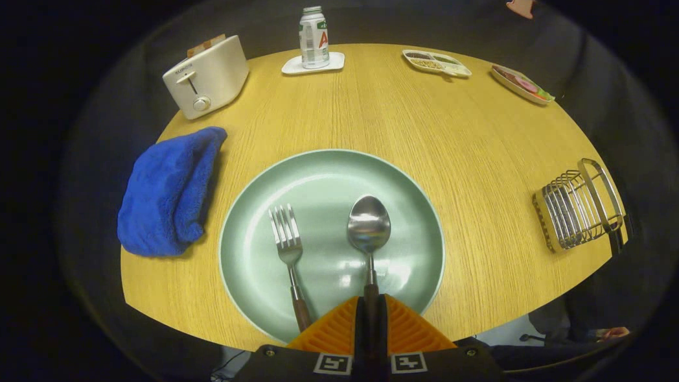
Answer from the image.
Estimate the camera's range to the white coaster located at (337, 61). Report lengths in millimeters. roughly 389 millimeters
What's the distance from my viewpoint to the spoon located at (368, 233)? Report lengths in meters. roughly 0.17 meters
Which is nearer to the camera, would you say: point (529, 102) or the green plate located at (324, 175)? the green plate located at (324, 175)
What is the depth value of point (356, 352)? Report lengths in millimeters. roughly 67 millimeters
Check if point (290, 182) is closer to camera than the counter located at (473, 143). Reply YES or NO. YES
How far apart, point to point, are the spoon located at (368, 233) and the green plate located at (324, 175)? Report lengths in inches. roughly 3 inches
